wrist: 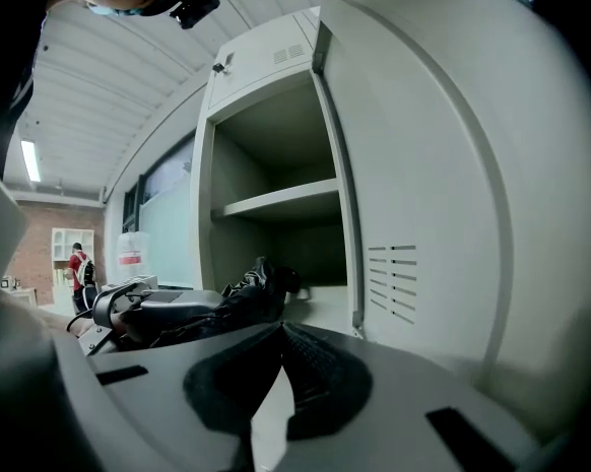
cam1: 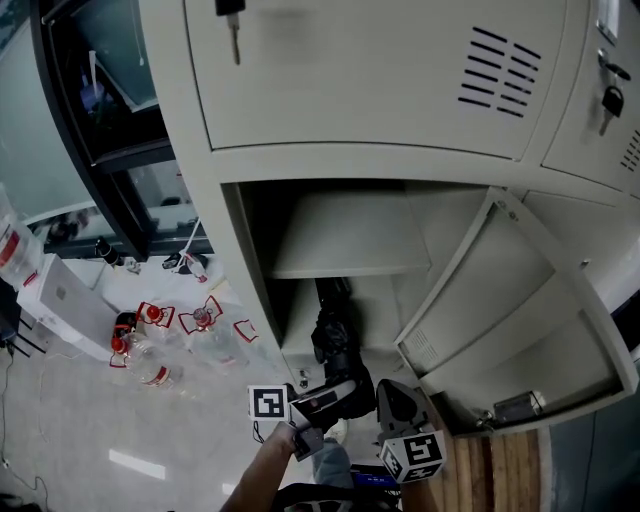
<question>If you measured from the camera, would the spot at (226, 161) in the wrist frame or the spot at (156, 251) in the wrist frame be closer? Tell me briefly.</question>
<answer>the spot at (226, 161) in the wrist frame</answer>
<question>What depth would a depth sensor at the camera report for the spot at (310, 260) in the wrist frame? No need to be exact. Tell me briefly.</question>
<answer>About 0.57 meters.</answer>
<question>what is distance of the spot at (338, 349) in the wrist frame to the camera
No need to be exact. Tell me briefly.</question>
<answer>Close to 0.06 meters.</answer>
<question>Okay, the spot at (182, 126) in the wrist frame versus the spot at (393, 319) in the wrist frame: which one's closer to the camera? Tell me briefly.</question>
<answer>The spot at (393, 319) in the wrist frame, I think.</answer>
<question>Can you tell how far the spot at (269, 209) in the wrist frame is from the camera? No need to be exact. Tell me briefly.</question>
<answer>0.29 meters.</answer>
